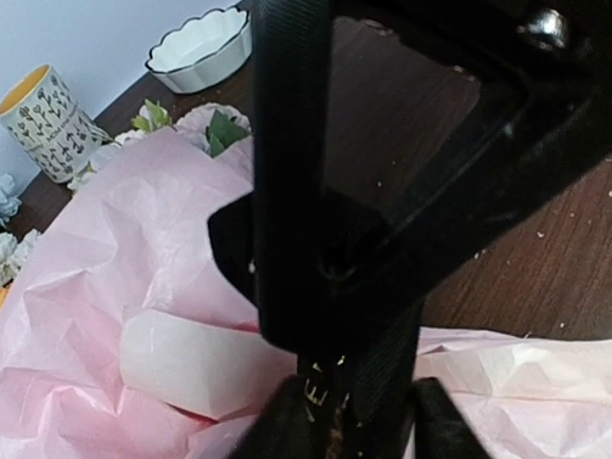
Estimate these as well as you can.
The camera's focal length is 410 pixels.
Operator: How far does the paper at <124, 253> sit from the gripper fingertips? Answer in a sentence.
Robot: The distance separating the paper at <124, 253> from the fingertips is 4.6 inches.
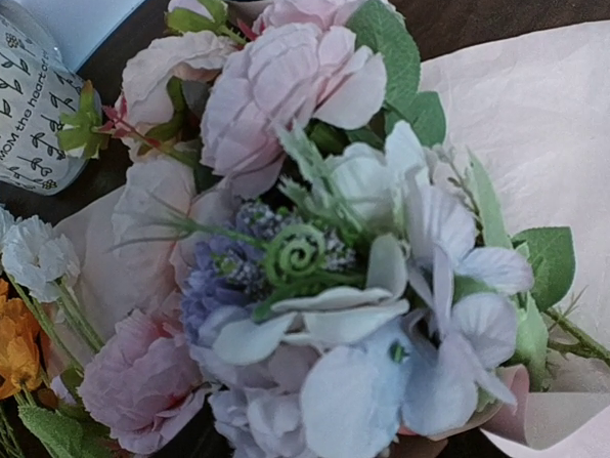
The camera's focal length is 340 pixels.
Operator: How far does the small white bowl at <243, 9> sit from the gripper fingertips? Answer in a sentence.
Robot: The distance separating the small white bowl at <243, 9> from the fingertips is 6.9 inches.
